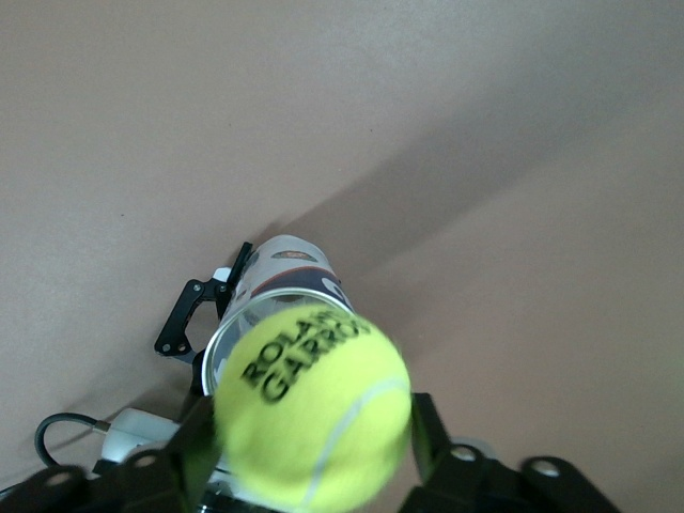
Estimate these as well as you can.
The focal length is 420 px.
Prompt: Horizontal alignment with the can requires moving which way, left or right?
Response: The can? left.

Prompt: What distance along the pointing axis separates the jaws from the can?
Response: 8.2 centimeters more.

Prompt: How far are the gripper fingertips from the yellow-green tennis ball?
Response: Close to 4.9 centimeters.

